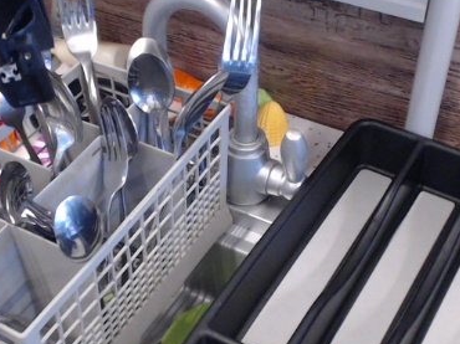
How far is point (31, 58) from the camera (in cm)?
41.8
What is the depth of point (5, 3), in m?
0.410
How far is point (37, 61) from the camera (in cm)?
42.2
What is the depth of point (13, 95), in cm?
44.4
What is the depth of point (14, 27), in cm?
42.6
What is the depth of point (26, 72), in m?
0.424
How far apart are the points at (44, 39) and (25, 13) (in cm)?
2.2
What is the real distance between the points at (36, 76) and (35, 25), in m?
0.068
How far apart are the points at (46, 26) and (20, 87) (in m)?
0.060
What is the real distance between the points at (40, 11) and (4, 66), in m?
0.080
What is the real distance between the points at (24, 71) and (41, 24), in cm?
6.9
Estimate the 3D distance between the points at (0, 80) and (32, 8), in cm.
6.9
